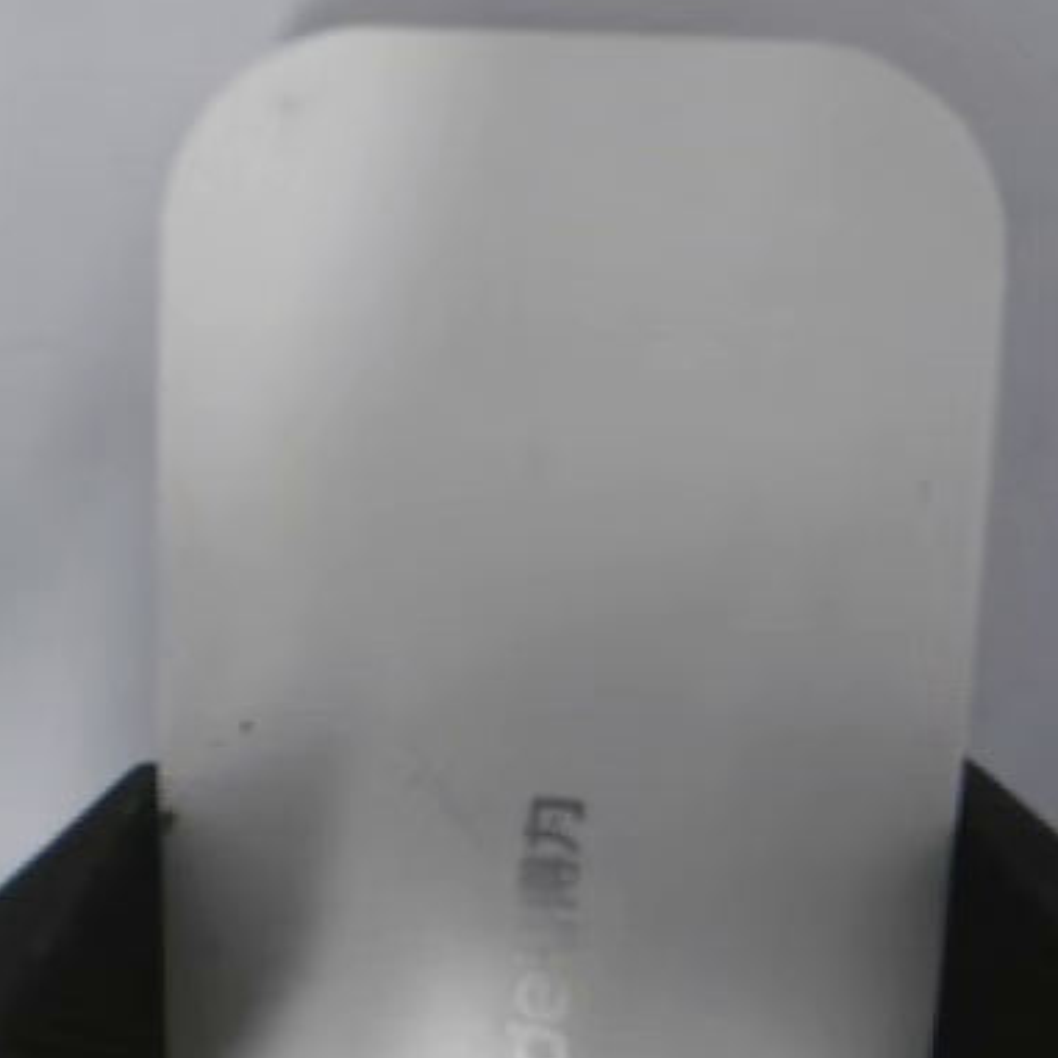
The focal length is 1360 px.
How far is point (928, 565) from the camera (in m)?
0.100
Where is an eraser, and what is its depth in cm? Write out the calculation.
Position in the image: (565, 562)
Opposite edges: (159, 652), (972, 660)
Apparent size = sqrt((972 - 159)^2 + (660 - 652)^2) = 813 px
Physical size: about 6.0 cm
Distance from the camera = focal length * physical size / apparent size = 1360 * 6.0 / 813 = 10.0 cm
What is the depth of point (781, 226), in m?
0.097
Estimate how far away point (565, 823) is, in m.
0.101
